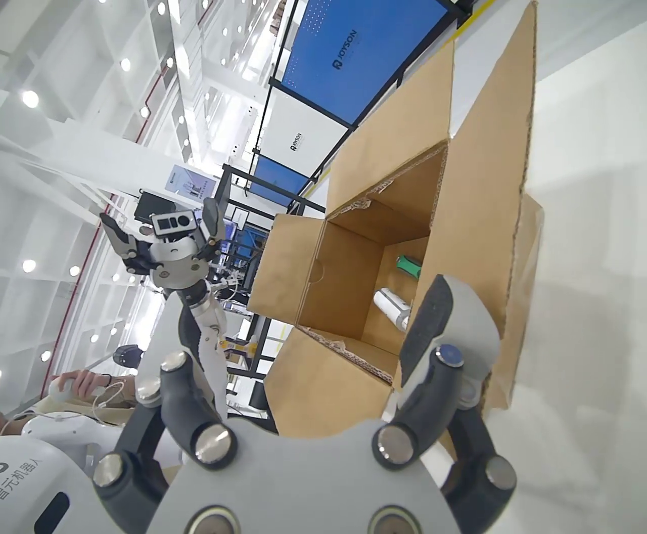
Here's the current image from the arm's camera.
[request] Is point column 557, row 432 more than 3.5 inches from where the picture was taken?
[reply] Yep.
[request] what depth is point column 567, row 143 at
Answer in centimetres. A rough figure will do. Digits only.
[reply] 26
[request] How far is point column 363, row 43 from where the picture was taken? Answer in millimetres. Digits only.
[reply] 2002
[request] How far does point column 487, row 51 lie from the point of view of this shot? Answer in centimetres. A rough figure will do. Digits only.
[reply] 133
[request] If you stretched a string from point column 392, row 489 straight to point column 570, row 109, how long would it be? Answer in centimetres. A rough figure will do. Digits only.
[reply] 43
